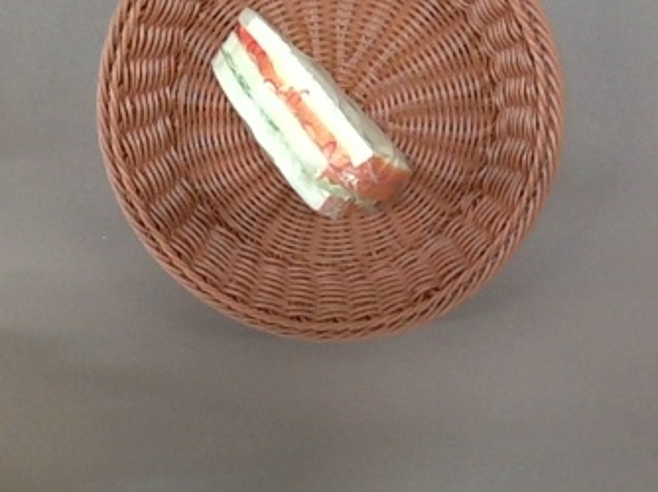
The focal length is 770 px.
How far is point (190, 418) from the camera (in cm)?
60.9
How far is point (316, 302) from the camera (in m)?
0.538
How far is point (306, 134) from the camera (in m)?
0.428
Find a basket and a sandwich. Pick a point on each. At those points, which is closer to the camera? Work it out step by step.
Basket: pixel (184, 213), depth ~ 52.7 cm
Sandwich: pixel (306, 121), depth ~ 43.1 cm
Compare the depths: 43.1 < 52.7
Answer: sandwich
